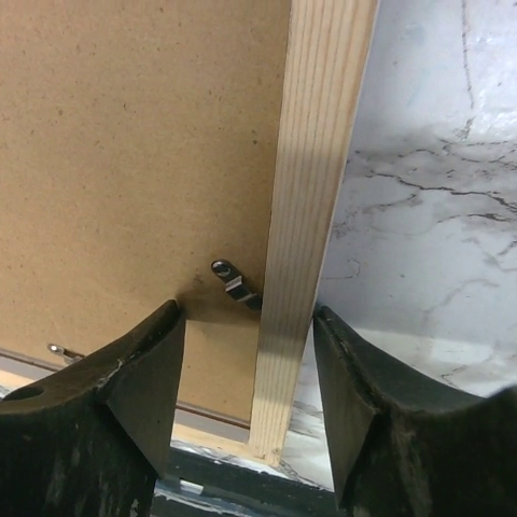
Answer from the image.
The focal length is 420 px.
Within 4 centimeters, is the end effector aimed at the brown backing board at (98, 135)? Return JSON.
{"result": false}

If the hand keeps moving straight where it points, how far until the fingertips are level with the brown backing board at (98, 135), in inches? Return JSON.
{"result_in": 1.0}

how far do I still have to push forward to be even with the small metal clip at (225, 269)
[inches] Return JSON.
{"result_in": 0.3}

